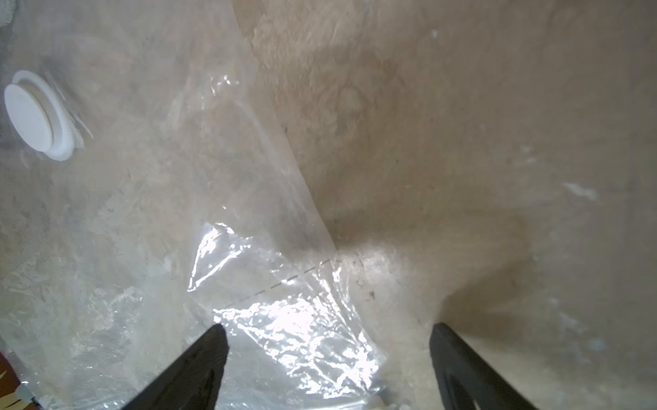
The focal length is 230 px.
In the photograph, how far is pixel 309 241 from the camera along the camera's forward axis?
117mm

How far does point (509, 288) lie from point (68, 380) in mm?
615

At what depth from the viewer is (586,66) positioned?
6.5 centimetres

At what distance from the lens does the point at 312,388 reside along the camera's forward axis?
0.482 feet

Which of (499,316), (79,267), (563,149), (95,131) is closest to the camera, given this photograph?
(563,149)

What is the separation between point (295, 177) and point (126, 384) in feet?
1.148

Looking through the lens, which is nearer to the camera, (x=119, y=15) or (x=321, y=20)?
(x=321, y=20)

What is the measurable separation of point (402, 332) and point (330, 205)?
66 millimetres

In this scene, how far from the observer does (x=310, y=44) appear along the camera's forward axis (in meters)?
0.091

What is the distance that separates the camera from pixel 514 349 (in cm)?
9.3

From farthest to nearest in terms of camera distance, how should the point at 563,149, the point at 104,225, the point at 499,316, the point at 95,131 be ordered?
the point at 104,225, the point at 95,131, the point at 499,316, the point at 563,149

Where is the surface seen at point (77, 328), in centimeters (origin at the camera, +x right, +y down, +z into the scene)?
(-31.1, 14.2, 28.8)

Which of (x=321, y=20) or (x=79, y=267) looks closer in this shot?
(x=321, y=20)

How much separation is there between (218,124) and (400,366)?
14.6 centimetres

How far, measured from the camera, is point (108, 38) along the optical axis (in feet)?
0.433

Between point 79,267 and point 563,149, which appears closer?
point 563,149

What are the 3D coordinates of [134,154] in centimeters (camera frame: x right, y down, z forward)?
(-12.6, -3.1, 15.1)

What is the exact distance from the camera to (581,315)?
81 mm

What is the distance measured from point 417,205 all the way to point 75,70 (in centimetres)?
22.3

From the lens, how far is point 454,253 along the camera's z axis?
0.092m

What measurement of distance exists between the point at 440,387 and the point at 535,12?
0.391ft

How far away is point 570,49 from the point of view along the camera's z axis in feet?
0.213

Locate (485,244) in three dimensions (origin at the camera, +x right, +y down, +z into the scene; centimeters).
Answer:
(5.8, 1.4, 8.7)
